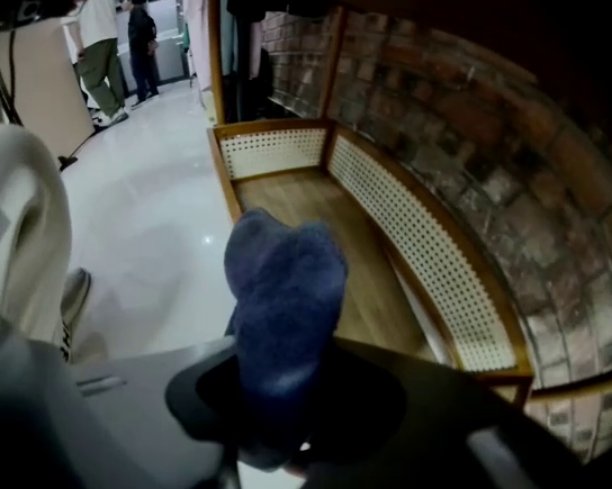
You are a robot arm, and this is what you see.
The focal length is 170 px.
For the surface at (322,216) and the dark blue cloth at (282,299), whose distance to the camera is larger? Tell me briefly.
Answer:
Farther: the surface at (322,216)
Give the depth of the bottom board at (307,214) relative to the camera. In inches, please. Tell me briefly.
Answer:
Its depth is about 14.9 inches.
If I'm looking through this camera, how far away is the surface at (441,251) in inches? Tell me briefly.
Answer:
Its depth is about 10.0 inches.
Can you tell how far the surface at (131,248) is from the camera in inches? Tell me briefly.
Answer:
The surface at (131,248) sits about 11.4 inches away.
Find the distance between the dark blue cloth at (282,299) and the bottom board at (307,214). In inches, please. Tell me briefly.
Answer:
Looks like 12.5 inches.
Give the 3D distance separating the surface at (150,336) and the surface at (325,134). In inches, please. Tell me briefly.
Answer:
approx 23.3 inches
